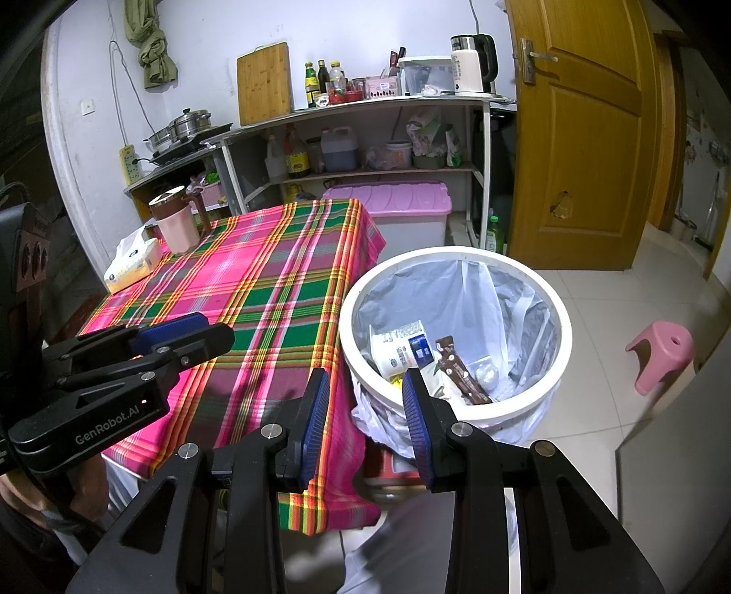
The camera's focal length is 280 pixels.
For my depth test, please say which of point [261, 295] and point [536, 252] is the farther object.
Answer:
In terms of distance to the camera, between point [261, 295] and point [536, 252] the larger belongs to point [536, 252].
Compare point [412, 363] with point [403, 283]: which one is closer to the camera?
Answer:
In the comparison between point [412, 363] and point [403, 283], the closer to the camera is point [412, 363].
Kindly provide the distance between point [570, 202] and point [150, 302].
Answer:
Going straight from point [570, 202] to point [150, 302] covers 137.2cm.
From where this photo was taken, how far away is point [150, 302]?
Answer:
Measured from the camera, point [150, 302] is 39.1cm away.
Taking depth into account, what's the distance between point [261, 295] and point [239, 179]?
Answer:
The direct distance between point [261, 295] and point [239, 179] works out to 97.6cm.
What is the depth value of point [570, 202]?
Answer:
Point [570, 202] sits 85.8cm from the camera.
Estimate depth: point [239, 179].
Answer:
The depth of point [239, 179] is 105.1cm.
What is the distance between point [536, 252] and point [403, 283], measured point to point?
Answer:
In the real scene, point [536, 252] and point [403, 283] are separated by 98.9cm, point to point.
